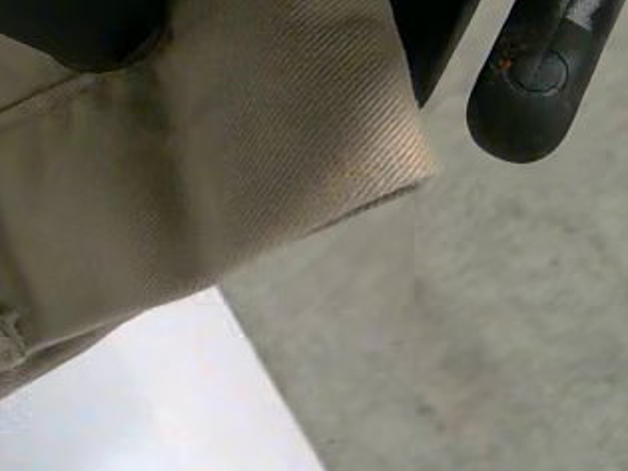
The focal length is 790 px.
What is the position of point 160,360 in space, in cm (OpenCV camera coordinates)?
(-11.3, 9.0, 58.5)

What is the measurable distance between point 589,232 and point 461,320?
122mm

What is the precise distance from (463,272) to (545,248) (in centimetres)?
6.7

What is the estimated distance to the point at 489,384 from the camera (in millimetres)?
653

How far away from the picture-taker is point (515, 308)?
0.637 meters

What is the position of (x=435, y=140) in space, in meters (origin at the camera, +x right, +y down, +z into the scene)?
(0.098, -0.077, 0.636)

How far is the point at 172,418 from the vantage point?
56.4cm

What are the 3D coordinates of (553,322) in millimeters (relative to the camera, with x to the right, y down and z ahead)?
(185, 66, 629)

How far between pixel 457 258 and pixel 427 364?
92mm

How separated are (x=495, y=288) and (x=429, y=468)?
163 mm

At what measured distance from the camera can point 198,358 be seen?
62.9 cm

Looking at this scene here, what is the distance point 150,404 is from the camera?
551 millimetres

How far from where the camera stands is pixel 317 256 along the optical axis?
0.683m

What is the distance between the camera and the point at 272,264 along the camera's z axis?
27.44 inches

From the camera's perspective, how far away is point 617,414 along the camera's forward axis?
62.6 cm

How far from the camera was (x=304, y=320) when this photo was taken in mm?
697

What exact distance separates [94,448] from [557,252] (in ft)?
1.197
